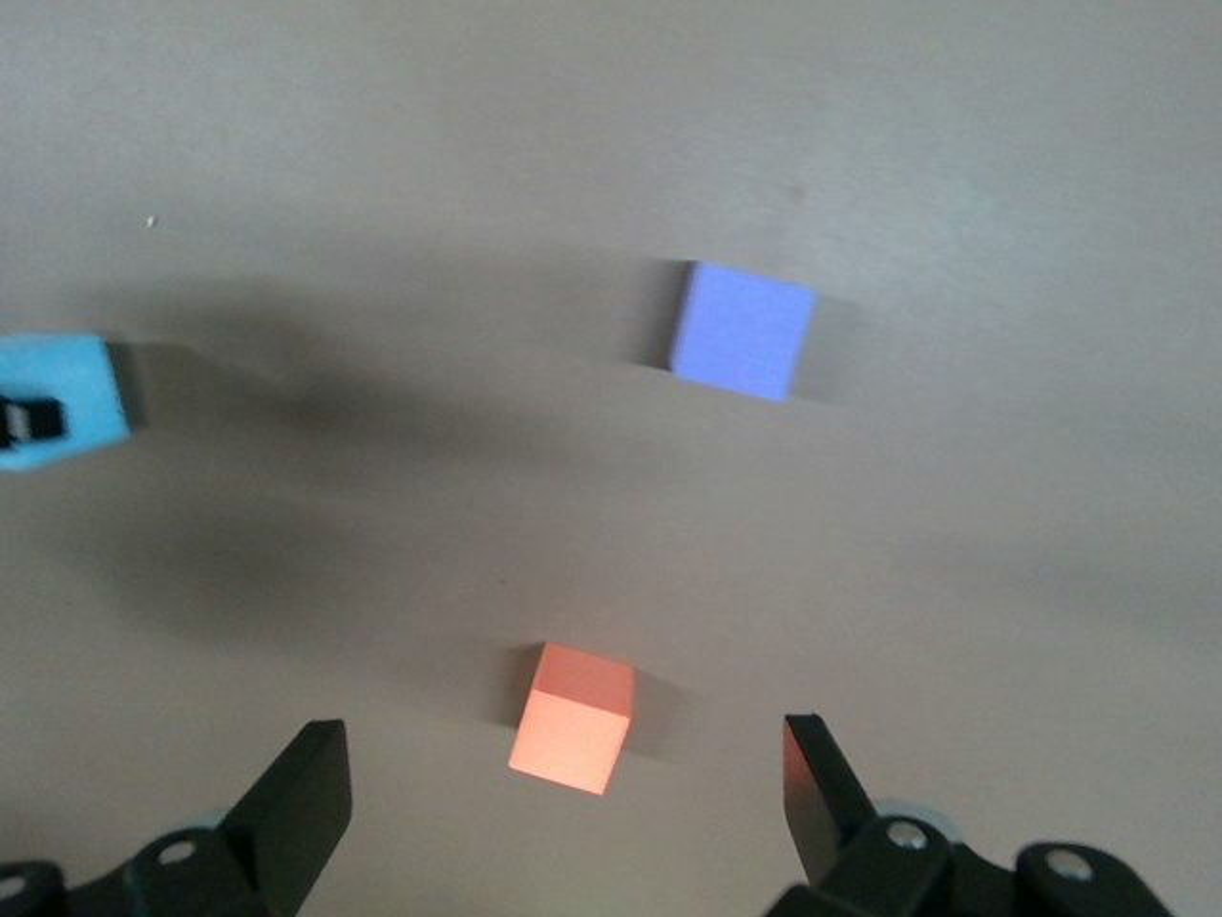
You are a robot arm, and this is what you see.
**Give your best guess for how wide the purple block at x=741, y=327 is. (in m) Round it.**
~0.07 m

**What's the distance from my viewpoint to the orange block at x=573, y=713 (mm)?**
~448 mm

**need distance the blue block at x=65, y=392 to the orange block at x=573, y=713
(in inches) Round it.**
~13 in

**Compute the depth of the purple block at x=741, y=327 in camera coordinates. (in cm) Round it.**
~38 cm

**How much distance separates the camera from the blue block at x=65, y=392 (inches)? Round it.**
~16 in

